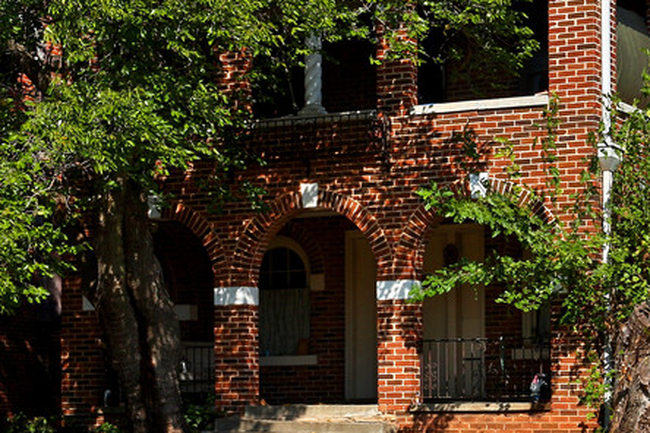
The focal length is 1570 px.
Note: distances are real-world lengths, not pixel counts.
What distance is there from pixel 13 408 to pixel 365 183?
26.5ft

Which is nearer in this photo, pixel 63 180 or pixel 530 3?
pixel 63 180

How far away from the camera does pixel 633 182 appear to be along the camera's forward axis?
16.8 meters

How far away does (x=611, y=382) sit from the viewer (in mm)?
17437

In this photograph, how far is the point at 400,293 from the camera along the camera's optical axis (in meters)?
19.1

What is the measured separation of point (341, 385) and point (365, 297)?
1266mm

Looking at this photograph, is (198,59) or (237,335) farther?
(237,335)

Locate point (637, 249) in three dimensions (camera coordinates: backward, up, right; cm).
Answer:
(-1681, -36, 337)

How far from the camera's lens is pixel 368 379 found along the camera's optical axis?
72.3 ft

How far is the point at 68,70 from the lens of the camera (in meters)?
16.2

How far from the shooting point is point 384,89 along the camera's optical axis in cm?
1935

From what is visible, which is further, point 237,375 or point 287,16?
point 237,375

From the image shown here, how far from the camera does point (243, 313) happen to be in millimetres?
20121

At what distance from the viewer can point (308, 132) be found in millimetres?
19858

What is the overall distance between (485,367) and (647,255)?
12.7 ft

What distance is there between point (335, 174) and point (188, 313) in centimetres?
470

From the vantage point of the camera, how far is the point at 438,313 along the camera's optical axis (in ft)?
69.2

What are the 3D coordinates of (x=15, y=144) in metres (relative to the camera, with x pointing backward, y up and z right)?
(-14.19, 0.65, -2.78)

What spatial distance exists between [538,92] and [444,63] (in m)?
1.28

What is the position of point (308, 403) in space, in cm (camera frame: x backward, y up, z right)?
(-2219, -261, -23)

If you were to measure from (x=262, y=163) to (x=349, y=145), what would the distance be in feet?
3.98

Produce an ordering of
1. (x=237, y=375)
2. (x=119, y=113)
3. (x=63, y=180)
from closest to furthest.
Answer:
(x=119, y=113), (x=63, y=180), (x=237, y=375)

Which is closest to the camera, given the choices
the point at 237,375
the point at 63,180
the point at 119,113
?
the point at 119,113
